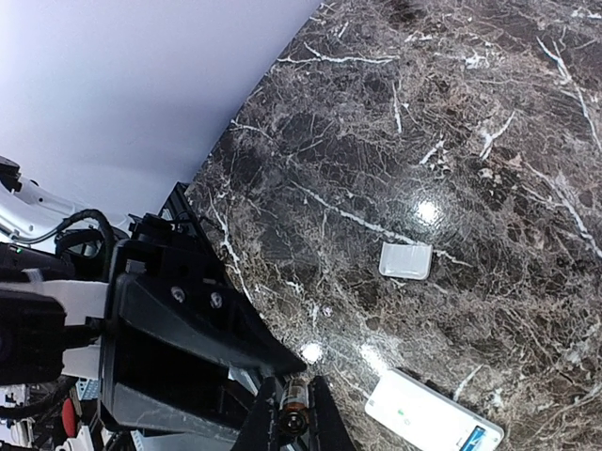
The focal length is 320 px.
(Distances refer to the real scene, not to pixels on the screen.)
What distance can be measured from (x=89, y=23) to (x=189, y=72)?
8.98 inches

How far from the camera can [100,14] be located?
0.422 metres

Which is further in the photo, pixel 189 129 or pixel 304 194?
pixel 189 129

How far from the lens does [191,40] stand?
536 millimetres

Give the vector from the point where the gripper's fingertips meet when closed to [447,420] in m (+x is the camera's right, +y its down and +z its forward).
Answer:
(0.141, 0.125, 0.140)

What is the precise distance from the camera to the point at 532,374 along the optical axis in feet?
0.691

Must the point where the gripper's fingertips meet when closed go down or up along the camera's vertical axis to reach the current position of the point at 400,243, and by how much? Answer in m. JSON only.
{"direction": "up", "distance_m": 0.033}

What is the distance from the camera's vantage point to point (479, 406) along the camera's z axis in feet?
0.763

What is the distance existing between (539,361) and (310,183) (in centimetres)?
35.5

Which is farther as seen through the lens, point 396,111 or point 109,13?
point 109,13

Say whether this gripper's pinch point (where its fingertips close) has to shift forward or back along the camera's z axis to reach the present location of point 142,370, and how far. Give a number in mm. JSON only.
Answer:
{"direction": "forward", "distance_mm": 36}

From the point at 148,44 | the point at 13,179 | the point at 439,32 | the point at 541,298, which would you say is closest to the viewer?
the point at 541,298

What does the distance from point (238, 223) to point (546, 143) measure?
0.453 m

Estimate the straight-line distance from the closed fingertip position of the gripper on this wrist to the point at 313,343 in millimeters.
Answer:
293

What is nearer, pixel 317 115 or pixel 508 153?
pixel 508 153

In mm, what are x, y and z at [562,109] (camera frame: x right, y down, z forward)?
(288, -124, 243)

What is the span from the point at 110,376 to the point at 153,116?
59.0cm

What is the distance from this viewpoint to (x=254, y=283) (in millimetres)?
463

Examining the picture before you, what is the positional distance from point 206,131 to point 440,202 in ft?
1.705

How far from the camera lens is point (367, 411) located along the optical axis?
0.286 m

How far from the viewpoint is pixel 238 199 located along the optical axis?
21.47 inches

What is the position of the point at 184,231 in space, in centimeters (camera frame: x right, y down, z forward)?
(-21.7, 1.1, 62.9)

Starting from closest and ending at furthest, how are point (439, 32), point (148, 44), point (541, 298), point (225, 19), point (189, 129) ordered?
1. point (541, 298)
2. point (439, 32)
3. point (148, 44)
4. point (225, 19)
5. point (189, 129)

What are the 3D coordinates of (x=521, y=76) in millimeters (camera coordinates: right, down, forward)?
(267, -174, 282)

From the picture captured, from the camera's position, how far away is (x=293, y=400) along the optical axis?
0.267 feet

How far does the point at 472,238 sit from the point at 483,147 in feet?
0.332

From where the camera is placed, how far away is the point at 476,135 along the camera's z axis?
0.308 metres
